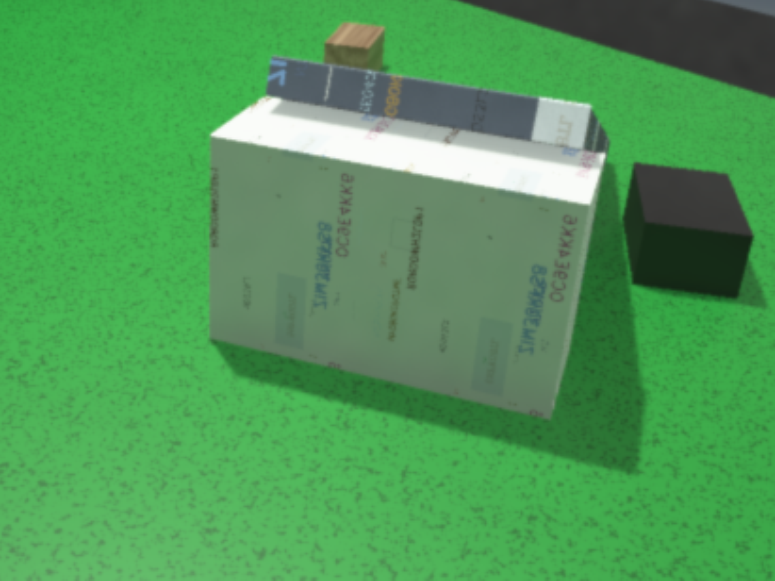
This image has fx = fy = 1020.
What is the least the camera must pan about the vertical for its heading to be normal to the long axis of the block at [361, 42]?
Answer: 80°
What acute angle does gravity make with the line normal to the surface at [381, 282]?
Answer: 90°
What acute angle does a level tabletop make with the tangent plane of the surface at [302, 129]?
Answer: 0°
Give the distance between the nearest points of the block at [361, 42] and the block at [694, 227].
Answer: 19 cm
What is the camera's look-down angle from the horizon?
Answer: 28°
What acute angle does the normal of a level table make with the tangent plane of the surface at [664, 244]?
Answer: 0°
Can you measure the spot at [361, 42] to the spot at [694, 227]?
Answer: 26 cm
